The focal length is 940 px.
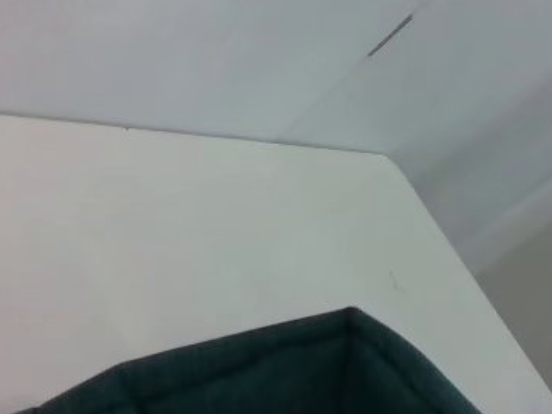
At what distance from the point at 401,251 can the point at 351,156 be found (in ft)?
0.336

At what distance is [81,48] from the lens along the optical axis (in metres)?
0.509

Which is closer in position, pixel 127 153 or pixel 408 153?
pixel 127 153

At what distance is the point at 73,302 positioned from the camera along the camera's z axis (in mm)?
478

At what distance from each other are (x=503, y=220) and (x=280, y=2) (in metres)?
0.913

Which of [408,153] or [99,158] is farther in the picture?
[408,153]

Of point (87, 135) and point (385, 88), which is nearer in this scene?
point (87, 135)

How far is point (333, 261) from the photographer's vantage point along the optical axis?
2.312 ft

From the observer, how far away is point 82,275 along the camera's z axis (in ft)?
1.622

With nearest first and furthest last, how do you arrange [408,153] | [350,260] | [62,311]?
[62,311], [350,260], [408,153]

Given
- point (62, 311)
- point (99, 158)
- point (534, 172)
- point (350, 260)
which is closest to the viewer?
point (62, 311)

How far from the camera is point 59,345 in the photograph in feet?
1.485

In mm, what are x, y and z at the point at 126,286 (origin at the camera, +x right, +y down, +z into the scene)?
(-81, 43, 514)

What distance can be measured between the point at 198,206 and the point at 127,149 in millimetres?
58

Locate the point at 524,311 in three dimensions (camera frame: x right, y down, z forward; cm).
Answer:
(42.4, 17.8, 157.7)

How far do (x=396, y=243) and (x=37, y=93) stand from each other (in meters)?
0.381

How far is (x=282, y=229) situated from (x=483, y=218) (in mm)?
712

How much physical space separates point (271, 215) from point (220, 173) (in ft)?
0.158

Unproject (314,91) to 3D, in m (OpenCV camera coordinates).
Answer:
(0.029, -0.086, 0.705)

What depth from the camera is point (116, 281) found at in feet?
1.677

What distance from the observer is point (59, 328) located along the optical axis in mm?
459

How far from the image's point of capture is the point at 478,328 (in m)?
0.833

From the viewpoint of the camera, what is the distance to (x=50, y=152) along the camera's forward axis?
0.540 m
